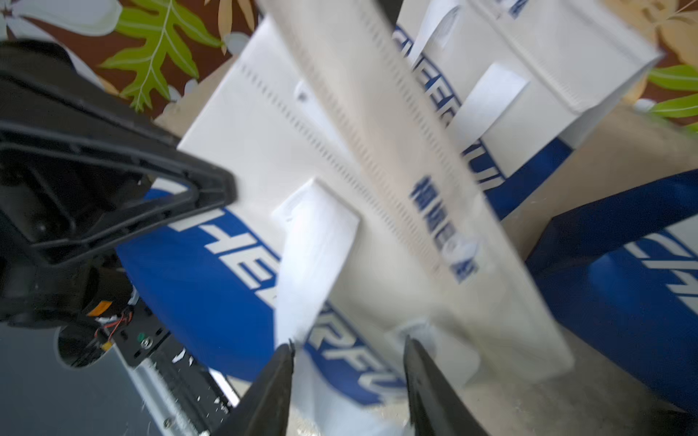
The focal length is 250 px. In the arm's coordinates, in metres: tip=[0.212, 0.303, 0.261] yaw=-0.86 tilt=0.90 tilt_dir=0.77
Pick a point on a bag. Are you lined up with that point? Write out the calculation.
Bag: pixel (578, 58)
Spot straight below the gripper: (356, 350)
Error right in the image: about 0.125 m
Error up in the image: about 0.135 m
Image right, in the arm's axes = (cos(yaw), sin(yaw)) = (cos(-0.86), sin(-0.86)) = (0.652, -0.758)
Image up, in the arm's axes = (-sin(yaw), cos(yaw)) = (0.758, 0.652)
Move = error right * image right + error up * image up = 0.125 * (0.652, -0.758) + 0.135 * (0.758, 0.652) = (0.184, -0.007) m
Goal = tip + move = (0.212, 0.303) + (0.184, -0.007) = (0.396, 0.296) m
Length of the move = sqrt(0.184^2 + (-0.007)^2) = 0.184 m
Lined up (within 0.02 m)? 0.184 >= 0.02, so no
